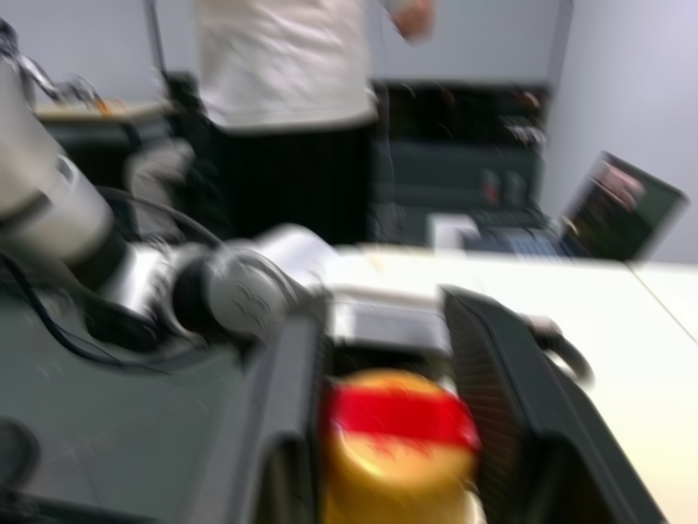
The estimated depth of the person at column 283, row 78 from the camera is 85 centimetres.
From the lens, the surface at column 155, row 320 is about 28 centimetres away.
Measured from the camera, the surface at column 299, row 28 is 83 centimetres away.
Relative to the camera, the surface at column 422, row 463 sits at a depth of 7 centimetres.
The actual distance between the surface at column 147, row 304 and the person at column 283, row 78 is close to 70 centimetres.
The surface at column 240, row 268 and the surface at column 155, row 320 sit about 8 centimetres from each other.
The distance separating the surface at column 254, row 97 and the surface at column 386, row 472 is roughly 89 centimetres.
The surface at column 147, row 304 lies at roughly 27 centimetres from the camera.
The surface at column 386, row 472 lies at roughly 7 centimetres from the camera.
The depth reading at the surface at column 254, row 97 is 87 centimetres.
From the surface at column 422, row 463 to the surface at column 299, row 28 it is 90 centimetres.
